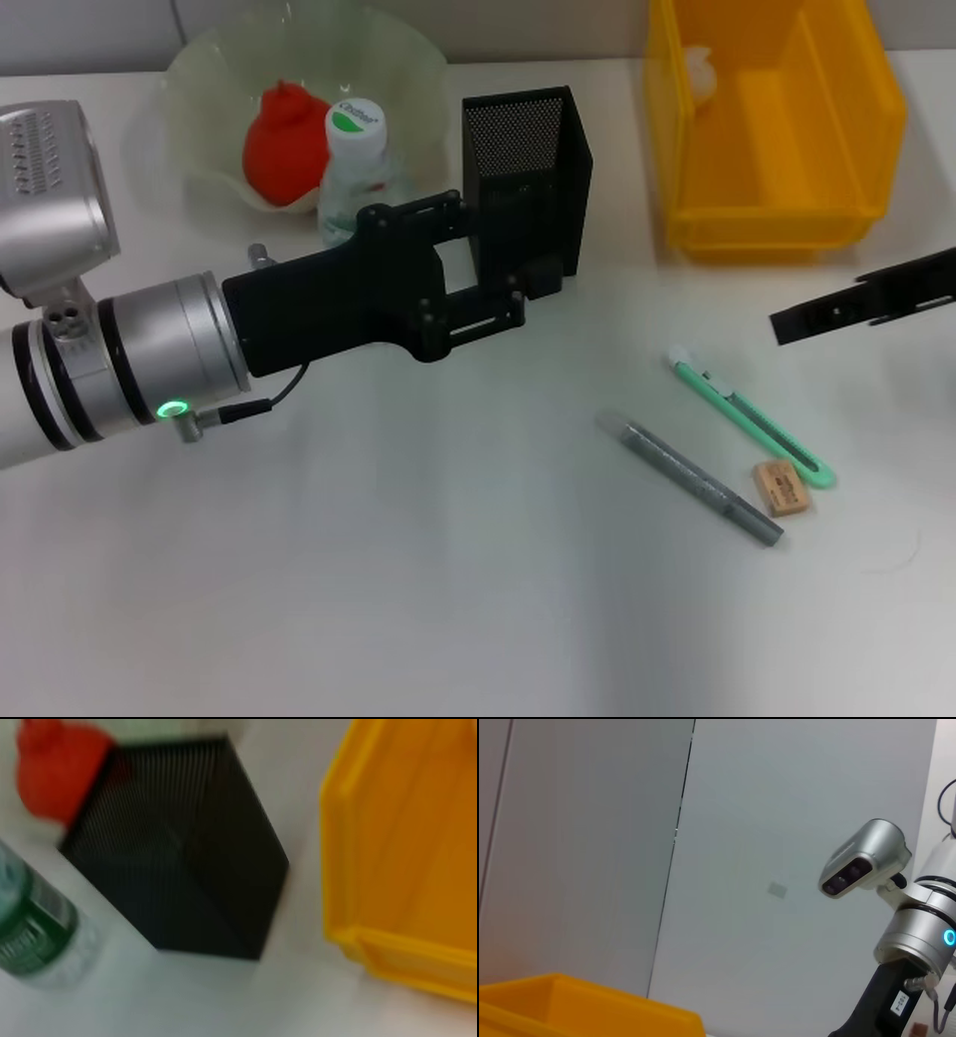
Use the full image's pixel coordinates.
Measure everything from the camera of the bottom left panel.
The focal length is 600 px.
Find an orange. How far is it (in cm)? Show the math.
Pixel: (58, 760)
Endpoints: (37, 817), (69, 720)
Size in the image = √((69 - 37)² + (817 - 720)²) = 102 px
Physical size ≈ 7.2 cm
Distance = focal length × physical size / size in the image = 600 × 7.2 / 102 = 42.4 cm
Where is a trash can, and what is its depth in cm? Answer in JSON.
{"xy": [420, 855], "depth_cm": 32.7}
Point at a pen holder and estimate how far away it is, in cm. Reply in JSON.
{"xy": [183, 844], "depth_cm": 27.1}
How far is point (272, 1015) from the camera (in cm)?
32.8
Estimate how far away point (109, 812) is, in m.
0.31
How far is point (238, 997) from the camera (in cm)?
34.1
